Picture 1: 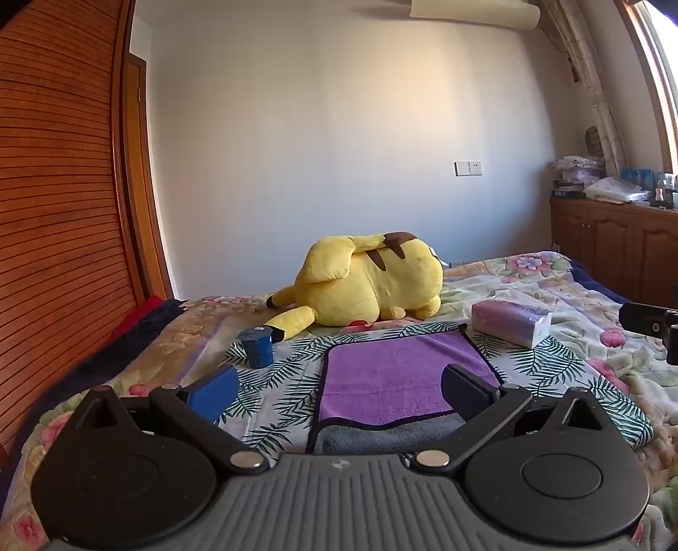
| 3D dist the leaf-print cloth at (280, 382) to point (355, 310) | 29 cm |
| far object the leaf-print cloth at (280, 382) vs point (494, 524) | the leaf-print cloth at (280, 382) |
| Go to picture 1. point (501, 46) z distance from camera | 135 cm |
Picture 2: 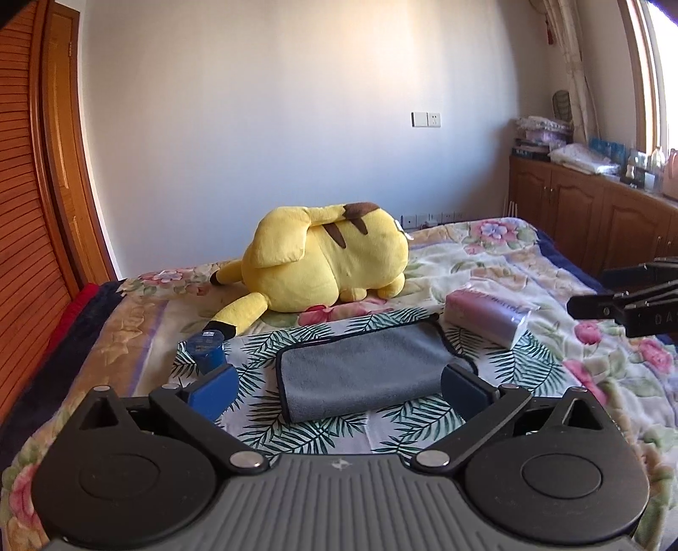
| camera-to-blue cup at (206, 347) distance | 46 cm |
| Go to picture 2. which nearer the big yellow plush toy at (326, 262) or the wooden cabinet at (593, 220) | the big yellow plush toy |
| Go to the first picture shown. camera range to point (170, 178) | 163 cm |
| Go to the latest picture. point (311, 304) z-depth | 67 cm |
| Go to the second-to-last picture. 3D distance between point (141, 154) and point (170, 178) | 26 cm |
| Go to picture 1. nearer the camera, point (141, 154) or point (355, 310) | point (355, 310) |
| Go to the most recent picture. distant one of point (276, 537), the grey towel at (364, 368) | the grey towel at (364, 368) |
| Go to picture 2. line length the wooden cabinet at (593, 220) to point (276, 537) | 162 cm |
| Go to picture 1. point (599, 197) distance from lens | 117 cm |
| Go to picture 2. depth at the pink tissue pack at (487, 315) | 51 cm |
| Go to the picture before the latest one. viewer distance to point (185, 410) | 8 cm |
